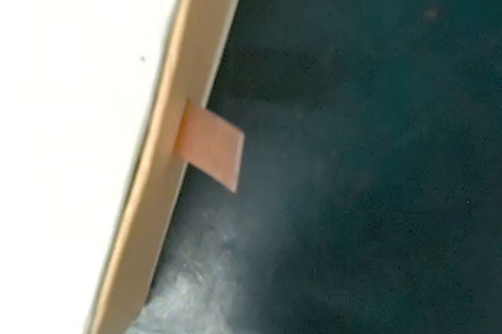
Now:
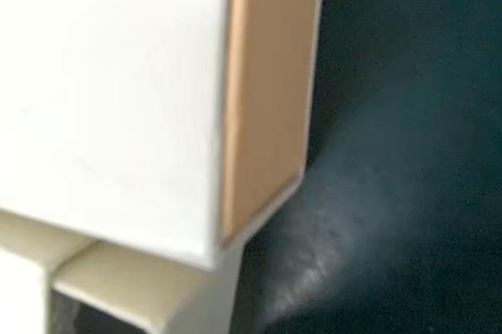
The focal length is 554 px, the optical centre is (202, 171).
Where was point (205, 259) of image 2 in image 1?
moved
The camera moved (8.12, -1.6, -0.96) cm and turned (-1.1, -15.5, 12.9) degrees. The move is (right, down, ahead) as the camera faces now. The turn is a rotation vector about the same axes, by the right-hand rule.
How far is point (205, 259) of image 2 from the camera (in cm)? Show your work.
Match in image 1: it moved, so can't triangulate
Depth: about 6.5 cm
